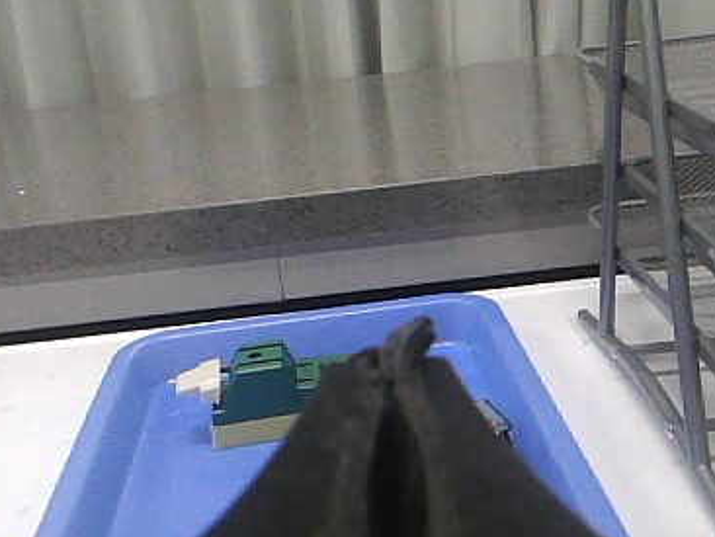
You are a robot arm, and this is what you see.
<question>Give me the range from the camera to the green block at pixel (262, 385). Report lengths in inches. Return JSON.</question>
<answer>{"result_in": 22.2}</answer>
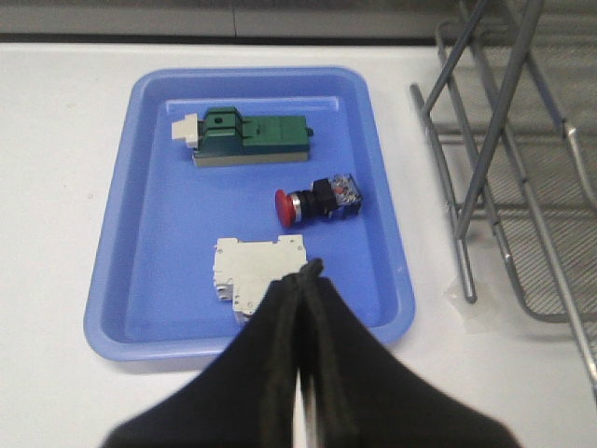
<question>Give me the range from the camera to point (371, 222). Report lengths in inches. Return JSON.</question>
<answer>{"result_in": 17.0}</answer>
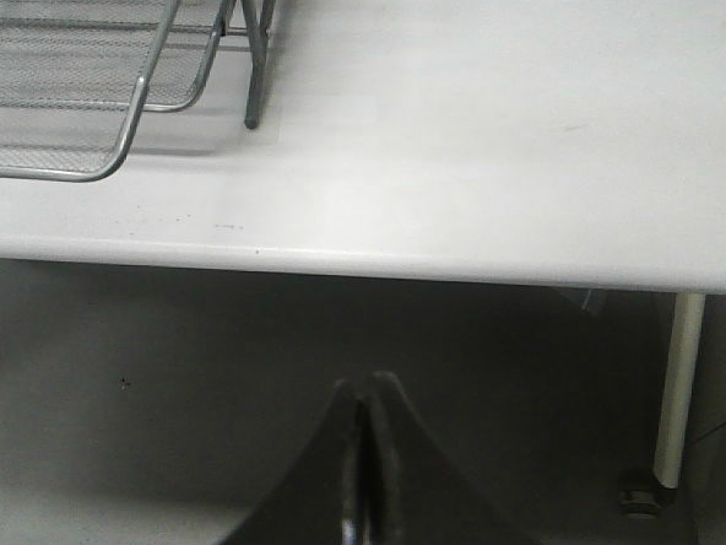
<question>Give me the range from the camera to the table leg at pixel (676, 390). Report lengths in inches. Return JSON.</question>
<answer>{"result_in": 31.9}</answer>
